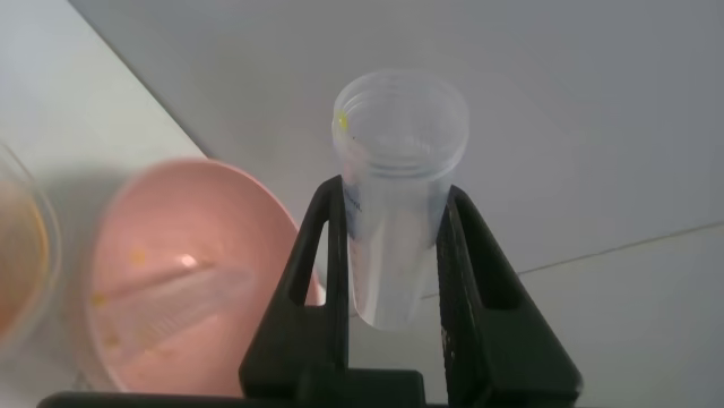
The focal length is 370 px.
**Question:** From where this photo was taken, how far away is the point at (668, 122)? (in millimetres) No need to be exact.
**Answer:** The point at (668, 122) lies at roughly 236 mm from the camera.

**Question:** From where this photo was taken, how far away is the point at (653, 230)? (in millimetres) No need to be exact.
**Answer:** The point at (653, 230) lies at roughly 288 mm from the camera.

**Question:** From where this photo was taken, how far away is the point at (317, 102)? (in millimetres) No need to be exact.
**Answer:** The point at (317, 102) lies at roughly 269 mm from the camera.

**Question:** From where this photo was taken, how far away is the point at (517, 96)? (in millimetres) No need to be exact.
**Answer:** The point at (517, 96) lies at roughly 242 mm from the camera.

**Question:** From where this photo was taken, how far away is the point at (657, 164)? (in millimetres) No need to be exact.
**Answer:** The point at (657, 164) lies at roughly 254 mm from the camera.

**Question:** From where this photo was taken, how far away is the point at (198, 124)? (in millimetres) No need to be exact.
**Answer:** The point at (198, 124) lies at roughly 298 mm from the camera.

**Question:** Is it more than 200 mm from the camera to the point at (387, 338)?
**Answer:** Yes.

**Question:** Say how far the point at (668, 122) is from the point at (198, 124). (in millimetres) No need to be exact.
**Answer:** In the real scene, the point at (668, 122) and the point at (198, 124) are separated by 338 mm, point to point.

